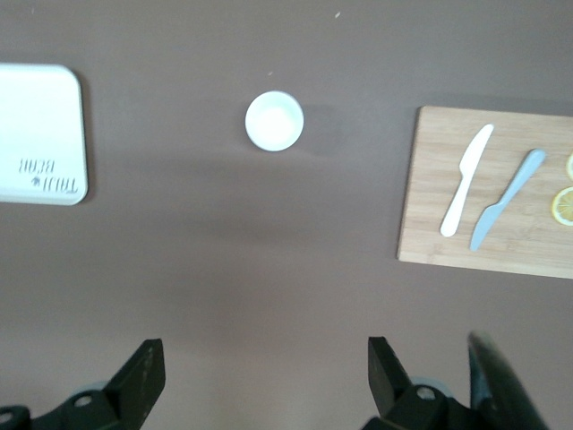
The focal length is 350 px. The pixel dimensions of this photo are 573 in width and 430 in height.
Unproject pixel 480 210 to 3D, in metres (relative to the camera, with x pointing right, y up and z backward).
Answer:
(0.291, 0.008, -0.523)

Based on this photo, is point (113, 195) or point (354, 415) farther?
point (354, 415)

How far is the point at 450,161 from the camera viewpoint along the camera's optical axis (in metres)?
0.513

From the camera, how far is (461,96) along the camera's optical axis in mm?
507

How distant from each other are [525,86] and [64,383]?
94.4 centimetres

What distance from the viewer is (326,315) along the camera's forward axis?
1.939 feet

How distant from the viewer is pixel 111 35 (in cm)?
53.4

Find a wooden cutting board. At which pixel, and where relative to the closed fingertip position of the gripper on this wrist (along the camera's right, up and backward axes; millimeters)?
(489, 192), offset (312, 96, -353)

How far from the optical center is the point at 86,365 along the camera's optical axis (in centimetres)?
65.2

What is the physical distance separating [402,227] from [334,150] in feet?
0.529

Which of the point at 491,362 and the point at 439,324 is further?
the point at 439,324

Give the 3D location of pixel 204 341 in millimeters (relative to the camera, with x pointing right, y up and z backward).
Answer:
(-151, -225, -620)

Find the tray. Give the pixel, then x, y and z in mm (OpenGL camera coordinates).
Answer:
(40, 134), at (-412, 136, -570)

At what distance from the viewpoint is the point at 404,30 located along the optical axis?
1.632ft

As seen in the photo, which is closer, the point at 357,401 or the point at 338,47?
the point at 338,47

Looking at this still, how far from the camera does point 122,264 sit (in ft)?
1.987

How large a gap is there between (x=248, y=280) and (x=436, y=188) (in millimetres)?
336

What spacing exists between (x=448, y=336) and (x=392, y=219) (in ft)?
0.741

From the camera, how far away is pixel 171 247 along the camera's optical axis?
23.30 inches
